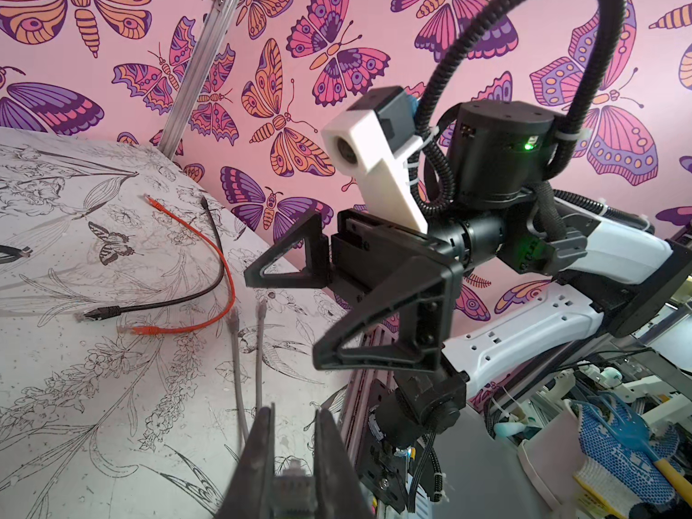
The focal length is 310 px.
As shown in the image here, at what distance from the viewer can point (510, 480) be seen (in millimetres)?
639

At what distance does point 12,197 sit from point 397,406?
1.953 feet

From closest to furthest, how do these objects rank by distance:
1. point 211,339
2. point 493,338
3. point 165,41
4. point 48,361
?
point 48,361 → point 211,339 → point 493,338 → point 165,41

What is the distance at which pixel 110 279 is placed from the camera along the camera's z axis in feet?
1.167

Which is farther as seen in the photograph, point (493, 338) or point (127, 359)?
point (493, 338)

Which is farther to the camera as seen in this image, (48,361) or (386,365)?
(48,361)

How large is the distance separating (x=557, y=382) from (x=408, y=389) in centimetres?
93.7

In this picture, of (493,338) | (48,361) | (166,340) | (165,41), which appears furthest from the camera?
(165,41)

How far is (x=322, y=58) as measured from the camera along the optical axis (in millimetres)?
681

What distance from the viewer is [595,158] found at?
64.2cm

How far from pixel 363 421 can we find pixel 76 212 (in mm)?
529

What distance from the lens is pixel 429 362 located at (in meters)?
0.194

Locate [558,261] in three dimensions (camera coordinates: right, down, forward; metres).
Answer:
(0.169, 0.001, 0.284)

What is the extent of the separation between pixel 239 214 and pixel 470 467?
710 mm

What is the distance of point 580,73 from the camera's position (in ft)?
2.033

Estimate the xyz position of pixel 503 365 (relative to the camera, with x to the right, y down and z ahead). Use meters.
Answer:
(0.197, 0.128, 0.442)

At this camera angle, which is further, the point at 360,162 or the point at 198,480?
the point at 198,480

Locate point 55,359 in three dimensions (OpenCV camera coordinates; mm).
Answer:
(-276, 90, 250)

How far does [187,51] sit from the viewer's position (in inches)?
26.87

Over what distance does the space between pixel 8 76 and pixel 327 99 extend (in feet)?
1.906

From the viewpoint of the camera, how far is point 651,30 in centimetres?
58.9

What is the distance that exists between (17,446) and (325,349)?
0.834 feet

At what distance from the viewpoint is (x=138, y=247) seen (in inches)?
17.01
